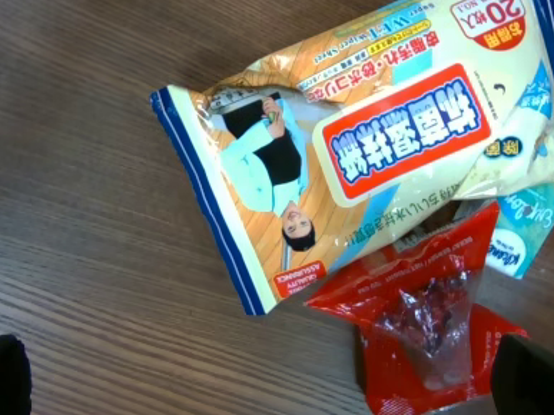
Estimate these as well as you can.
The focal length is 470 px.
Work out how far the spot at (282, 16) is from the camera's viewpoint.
25.5 cm
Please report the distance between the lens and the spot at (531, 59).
24.2 cm
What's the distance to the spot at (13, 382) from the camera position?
9.0 cm
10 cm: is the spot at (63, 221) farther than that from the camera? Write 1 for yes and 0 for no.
1
